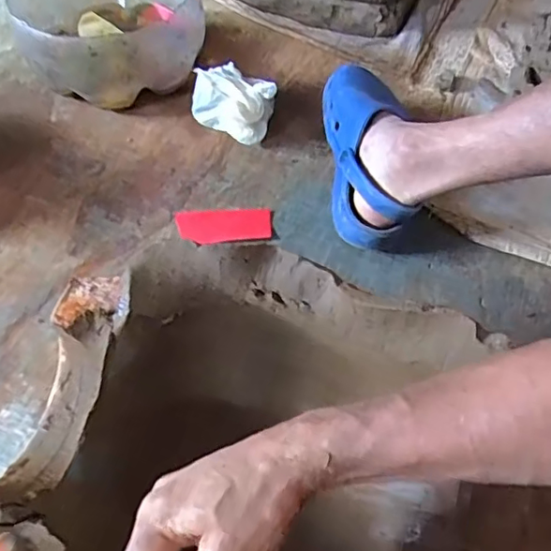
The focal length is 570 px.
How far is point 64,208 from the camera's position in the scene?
2.301 feet

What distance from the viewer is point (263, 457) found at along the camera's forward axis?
0.351 m

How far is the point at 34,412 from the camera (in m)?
0.571

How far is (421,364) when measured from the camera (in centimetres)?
44.0

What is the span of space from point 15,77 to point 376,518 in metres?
0.756

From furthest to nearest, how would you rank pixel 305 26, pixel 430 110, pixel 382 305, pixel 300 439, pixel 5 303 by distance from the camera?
1. pixel 305 26
2. pixel 430 110
3. pixel 5 303
4. pixel 382 305
5. pixel 300 439

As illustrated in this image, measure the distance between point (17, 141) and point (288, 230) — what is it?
0.378 meters

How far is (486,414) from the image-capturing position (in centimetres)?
32.9

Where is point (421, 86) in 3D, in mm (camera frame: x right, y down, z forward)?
(217, -281, 810)

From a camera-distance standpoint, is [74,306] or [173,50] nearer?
[74,306]

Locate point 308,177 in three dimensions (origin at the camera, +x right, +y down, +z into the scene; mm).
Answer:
(44, -128, 729)

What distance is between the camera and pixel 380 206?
605 millimetres

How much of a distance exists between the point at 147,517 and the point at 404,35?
792 millimetres

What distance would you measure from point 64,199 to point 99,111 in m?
0.158

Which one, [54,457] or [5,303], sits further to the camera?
[5,303]

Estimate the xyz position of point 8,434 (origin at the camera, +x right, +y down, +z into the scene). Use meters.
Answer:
(-0.244, 0.145, 0.562)

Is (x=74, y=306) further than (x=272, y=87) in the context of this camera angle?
No

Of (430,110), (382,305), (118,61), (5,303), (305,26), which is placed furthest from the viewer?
(305,26)

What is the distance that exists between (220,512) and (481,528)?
0.284 m

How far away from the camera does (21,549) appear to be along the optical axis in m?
0.320

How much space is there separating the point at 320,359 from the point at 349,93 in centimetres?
36.8

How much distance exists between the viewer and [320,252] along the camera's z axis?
0.663m

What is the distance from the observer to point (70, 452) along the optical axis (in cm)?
44.4
